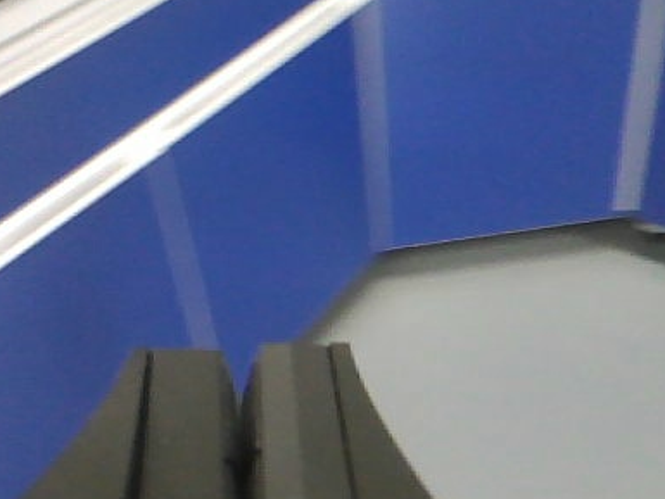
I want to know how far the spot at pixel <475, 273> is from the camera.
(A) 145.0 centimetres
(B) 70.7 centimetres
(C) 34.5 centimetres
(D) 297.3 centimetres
A
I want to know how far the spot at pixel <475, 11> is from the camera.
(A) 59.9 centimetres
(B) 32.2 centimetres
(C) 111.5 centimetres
C
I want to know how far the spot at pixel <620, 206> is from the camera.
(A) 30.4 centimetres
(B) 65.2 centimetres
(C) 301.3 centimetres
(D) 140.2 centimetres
D
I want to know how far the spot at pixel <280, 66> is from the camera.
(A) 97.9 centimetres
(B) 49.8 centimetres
A
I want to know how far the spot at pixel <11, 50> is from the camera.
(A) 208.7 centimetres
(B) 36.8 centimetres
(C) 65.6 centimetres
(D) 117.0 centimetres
C
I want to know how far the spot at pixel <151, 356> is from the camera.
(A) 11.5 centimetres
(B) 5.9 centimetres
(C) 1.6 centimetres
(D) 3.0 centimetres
A
